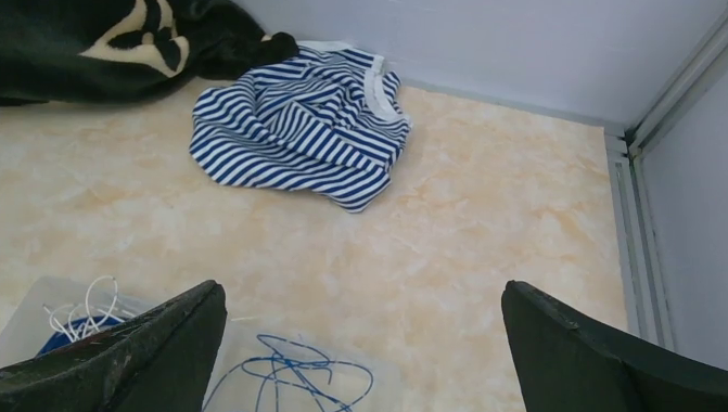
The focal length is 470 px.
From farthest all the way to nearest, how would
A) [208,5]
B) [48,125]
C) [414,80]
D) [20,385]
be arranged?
[414,80] → [208,5] → [48,125] → [20,385]

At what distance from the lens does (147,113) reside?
53.9 centimetres

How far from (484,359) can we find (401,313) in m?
0.085

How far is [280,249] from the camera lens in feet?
1.507

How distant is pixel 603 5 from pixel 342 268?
0.406 meters

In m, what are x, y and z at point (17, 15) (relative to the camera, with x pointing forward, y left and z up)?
(0.424, 0.304, 0.167)

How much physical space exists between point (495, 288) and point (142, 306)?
328 millimetres

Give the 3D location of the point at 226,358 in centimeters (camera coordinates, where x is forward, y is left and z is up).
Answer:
(39.2, 11.5, -12.8)

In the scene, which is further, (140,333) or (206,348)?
(206,348)

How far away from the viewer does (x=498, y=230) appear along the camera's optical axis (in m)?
0.496

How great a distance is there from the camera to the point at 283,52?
0.568m

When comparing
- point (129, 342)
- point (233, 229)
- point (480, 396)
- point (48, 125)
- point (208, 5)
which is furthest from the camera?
point (208, 5)

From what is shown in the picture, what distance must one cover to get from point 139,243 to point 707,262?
57.2cm

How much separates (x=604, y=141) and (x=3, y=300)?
2.175ft

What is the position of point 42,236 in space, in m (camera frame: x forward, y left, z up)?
(0.444, 0.301, -0.029)

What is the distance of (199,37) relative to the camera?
1.745 feet

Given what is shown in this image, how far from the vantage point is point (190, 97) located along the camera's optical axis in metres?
0.559

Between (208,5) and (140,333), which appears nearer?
(140,333)

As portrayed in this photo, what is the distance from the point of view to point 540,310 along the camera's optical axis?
0.378ft

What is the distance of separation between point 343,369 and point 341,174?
7.46 inches

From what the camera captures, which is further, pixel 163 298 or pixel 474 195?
pixel 474 195

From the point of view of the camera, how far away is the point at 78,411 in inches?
2.93

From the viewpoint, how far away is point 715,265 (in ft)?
1.511
